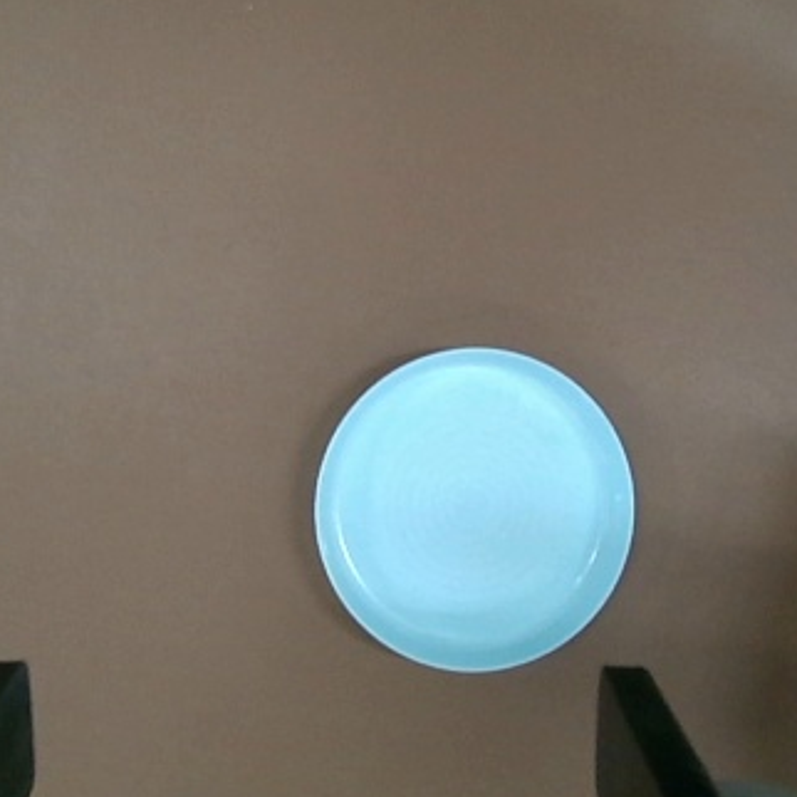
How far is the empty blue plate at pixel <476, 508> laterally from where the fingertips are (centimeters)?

7.0 cm right

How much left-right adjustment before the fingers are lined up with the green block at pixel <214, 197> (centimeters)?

Not in the image

